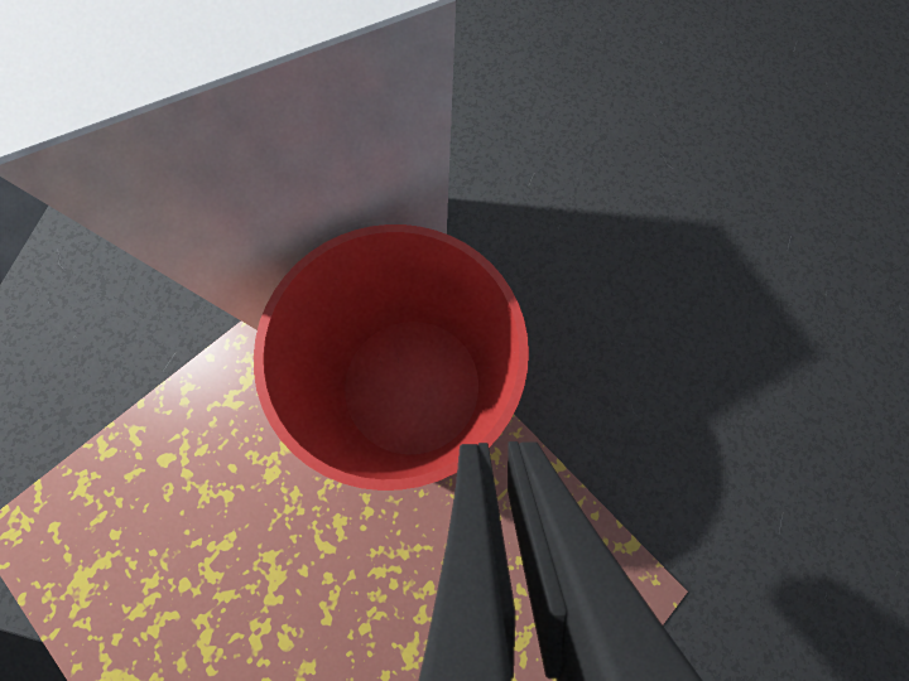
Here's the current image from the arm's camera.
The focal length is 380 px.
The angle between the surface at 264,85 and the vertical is 0°.
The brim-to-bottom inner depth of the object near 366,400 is 100 mm.
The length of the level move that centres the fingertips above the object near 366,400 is 49 mm.
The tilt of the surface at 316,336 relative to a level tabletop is 88°.
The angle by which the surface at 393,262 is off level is 89°.
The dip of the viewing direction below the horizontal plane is 75°.
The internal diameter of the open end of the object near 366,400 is 88 mm.
